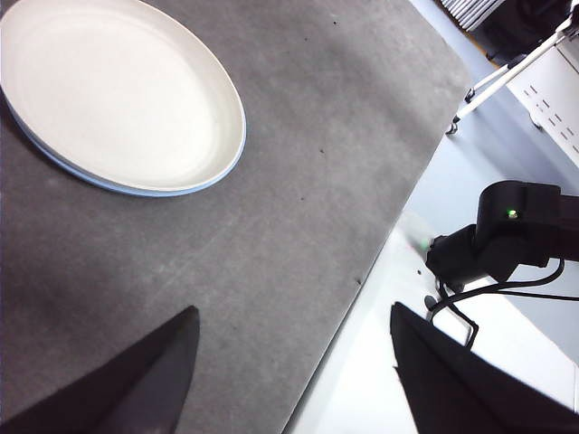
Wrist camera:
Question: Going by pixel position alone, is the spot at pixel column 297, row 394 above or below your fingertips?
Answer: below

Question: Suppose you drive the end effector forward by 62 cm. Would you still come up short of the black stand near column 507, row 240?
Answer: no

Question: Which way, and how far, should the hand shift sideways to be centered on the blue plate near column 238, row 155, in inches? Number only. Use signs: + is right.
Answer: -2.2

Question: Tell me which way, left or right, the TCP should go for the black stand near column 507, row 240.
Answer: right

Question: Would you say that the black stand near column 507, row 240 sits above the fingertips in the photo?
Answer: yes

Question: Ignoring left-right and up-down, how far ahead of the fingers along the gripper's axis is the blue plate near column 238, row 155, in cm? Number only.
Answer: 27.7

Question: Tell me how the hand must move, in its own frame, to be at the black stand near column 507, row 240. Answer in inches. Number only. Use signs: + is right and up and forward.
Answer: [7.8, -3.3, 9.9]

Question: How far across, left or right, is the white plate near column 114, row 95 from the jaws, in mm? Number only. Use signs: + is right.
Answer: -160

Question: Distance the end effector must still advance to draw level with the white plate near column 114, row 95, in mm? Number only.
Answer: 270

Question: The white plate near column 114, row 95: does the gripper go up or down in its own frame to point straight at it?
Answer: up

